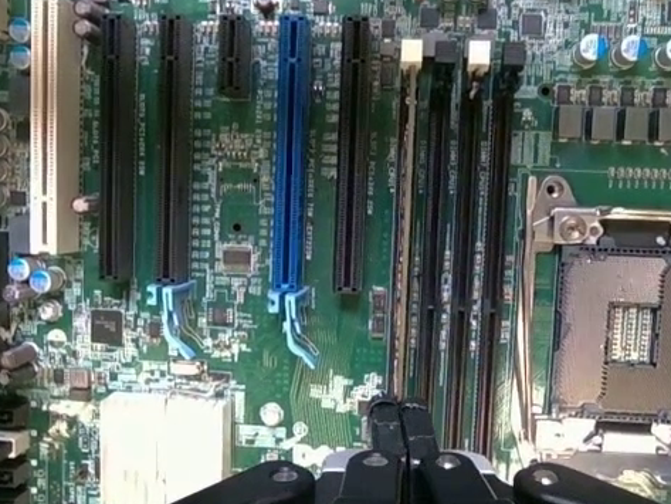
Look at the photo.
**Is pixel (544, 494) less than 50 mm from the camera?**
nope

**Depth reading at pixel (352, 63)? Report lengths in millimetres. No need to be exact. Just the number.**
178

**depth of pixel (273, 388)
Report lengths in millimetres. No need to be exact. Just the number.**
198

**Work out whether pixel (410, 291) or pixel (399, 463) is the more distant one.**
pixel (410, 291)

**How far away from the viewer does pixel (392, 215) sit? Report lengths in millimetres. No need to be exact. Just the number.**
189

